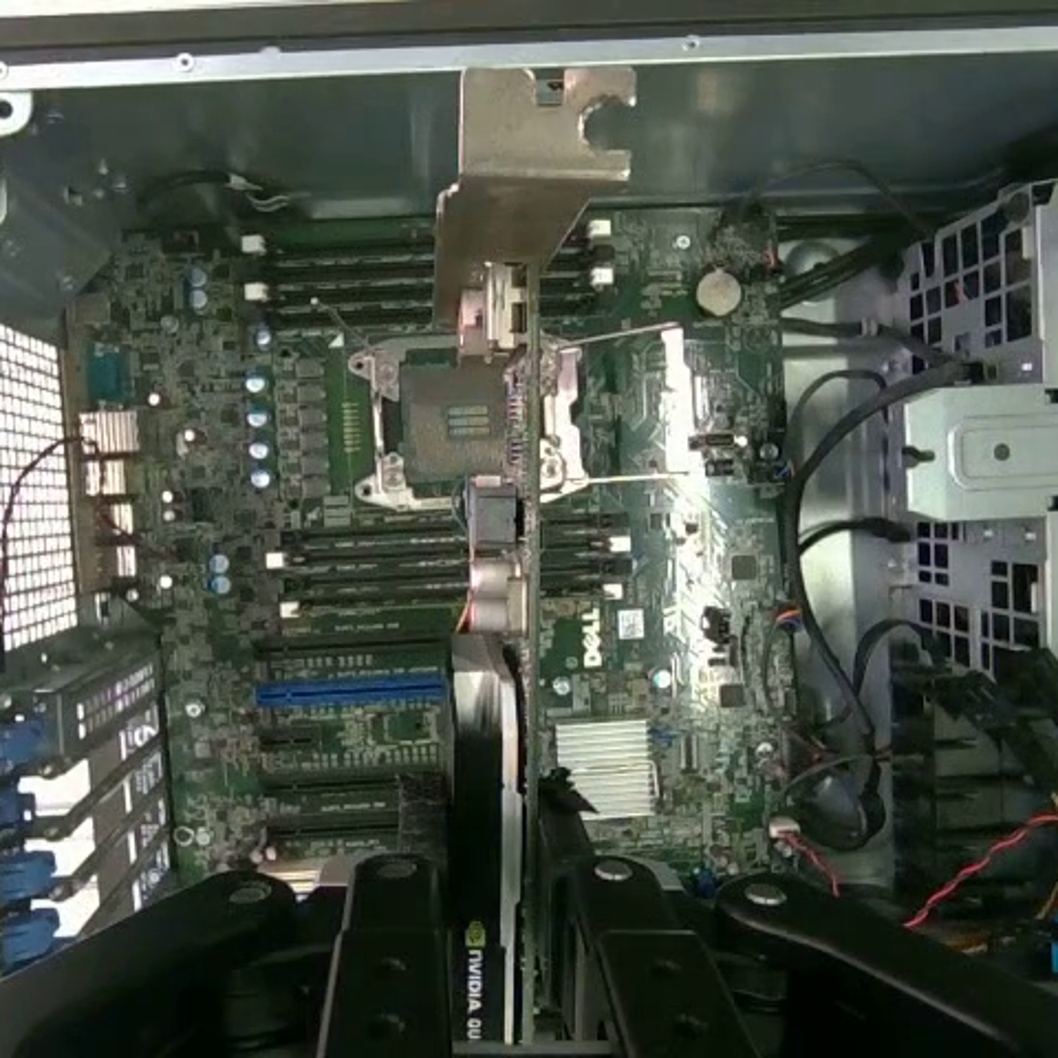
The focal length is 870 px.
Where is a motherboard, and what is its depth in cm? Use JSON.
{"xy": [298, 501], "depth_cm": 38.4}
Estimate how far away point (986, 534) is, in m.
0.347
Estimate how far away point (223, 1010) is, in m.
0.092
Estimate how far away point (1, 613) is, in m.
0.269
